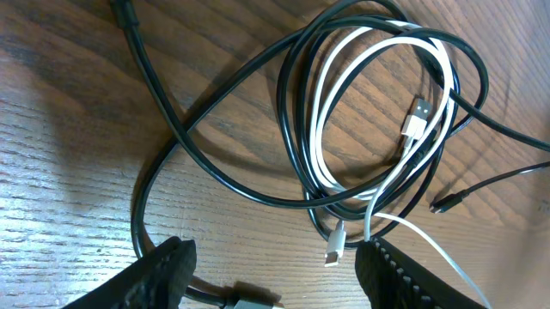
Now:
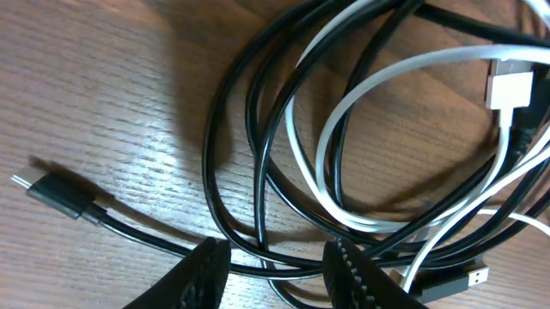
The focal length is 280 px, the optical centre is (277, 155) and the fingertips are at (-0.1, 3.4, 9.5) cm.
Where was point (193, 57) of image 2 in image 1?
[104, 131]
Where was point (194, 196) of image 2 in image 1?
[104, 262]
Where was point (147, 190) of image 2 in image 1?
[46, 267]
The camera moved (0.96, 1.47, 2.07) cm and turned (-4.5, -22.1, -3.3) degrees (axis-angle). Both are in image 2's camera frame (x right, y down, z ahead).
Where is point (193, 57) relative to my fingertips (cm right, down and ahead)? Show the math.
Same point in image 1: (104, 131)
Lens distortion: small
With the camera's turn undone = (104, 131) rotated by (4.5, 22.1, 3.3) degrees = (231, 107)
Disparity in y = 107 − 57 = 50 px
Pixels from centre = 107 − 155 = -48 px
Depth = (focal length × move down − pixels from centre × move ahead) / disparity = (280 × 1.47 − (-48) × 2.07) / 50 = (411.6 − (-99.36)) / 50 = 510.96 / 50 = 10.2 cm
Right of the camera = (x − centre x) × depth / focal length = (193 − 277) × 10.2 / 280 = -3.1 cm
Down from the camera = (y − centre y) × depth / focal length = (57 − 155) × 10.2 / 280 = -3.6 cm
Offset = (right, down, depth) − fingertips = (-3.1, -3.6, 10.2) − (-0.1, 3.4, 9.5) = (-3.0, -7.0, 0.7) cm
Is that point where the fingertips would close? no
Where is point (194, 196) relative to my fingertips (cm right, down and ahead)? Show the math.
Same point in image 1: (104, 262)
Lens distortion: small
With the camera's turn undone = (104, 262) rotated by (4.5, 22.1, 3.3) degrees = (228, 219)
Disparity in x = 228 − 194 = 34 px
Pixels from centre = 228 − 277 = -49 px
Depth = (focal length × move right − pixels from centre × move ahead) / disparity = (280 × 0.96 − (-49) × 2.07) / 34 = (268.8 − (-101.43)) / 34 = 370.23 / 34 = 10.9 cm
Right of the camera = (x − centre x) × depth / focal length = (194 − 277) × 10.9 / 280 = -3.2 cm
Down from the camera = (y − centre y) × depth / focal length = (196 − 155) × 10.9 / 280 = 1.6 cm
Offset = (right, down, depth) − fingertips = (-3.2, 1.6, 10.9) − (-0.1, 3.4, 9.5) = (-3.1, -1.8, 1.4) cm
Is that point where the fingertips would close? no
